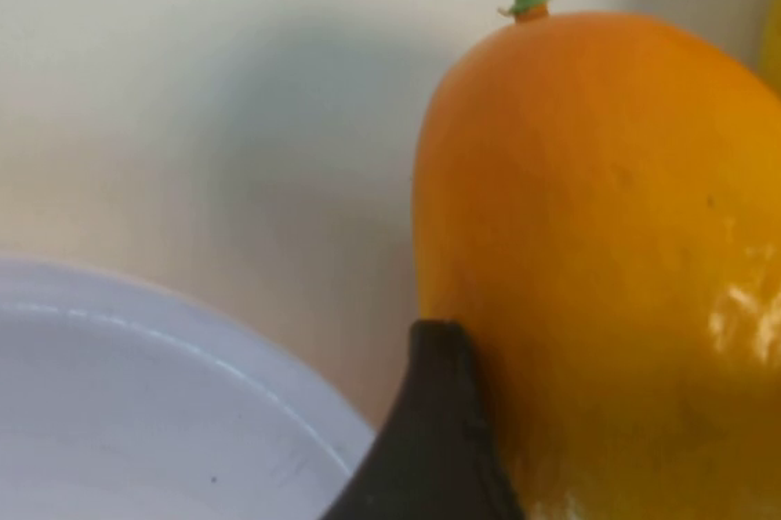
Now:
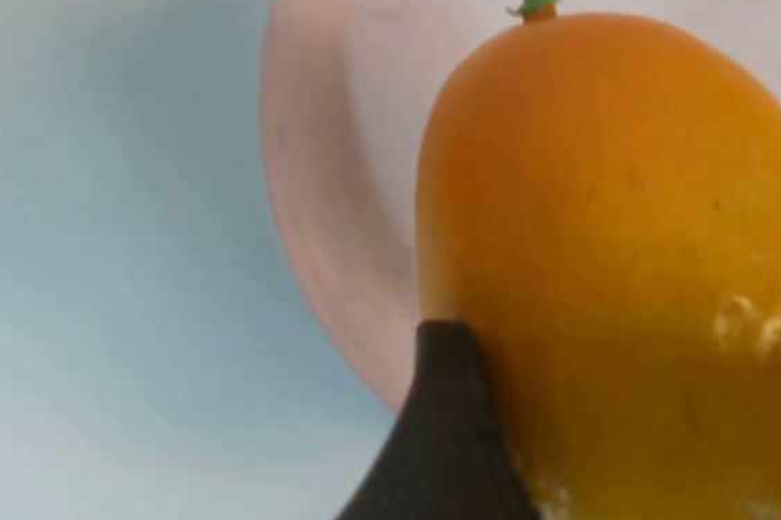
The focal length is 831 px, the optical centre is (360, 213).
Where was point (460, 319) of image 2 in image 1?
on the gripper
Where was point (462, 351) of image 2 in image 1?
on the gripper
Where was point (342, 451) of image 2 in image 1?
out of view
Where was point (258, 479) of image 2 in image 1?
out of view
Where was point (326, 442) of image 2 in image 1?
out of view
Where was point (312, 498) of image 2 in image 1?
out of view
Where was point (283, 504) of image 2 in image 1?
out of view
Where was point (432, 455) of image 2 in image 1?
on the gripper
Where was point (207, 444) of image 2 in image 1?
out of view
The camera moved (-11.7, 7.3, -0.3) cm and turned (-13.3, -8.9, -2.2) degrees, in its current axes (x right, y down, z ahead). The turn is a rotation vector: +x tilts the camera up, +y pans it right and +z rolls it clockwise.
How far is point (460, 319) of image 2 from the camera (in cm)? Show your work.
Same point in image 1: it moves with the camera, so can't triangulate
Estimated depth ≈ 11.6 cm
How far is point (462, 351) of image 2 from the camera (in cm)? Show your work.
Same point in image 1: it moves with the camera, so can't triangulate
Estimated depth ≈ 10.3 cm
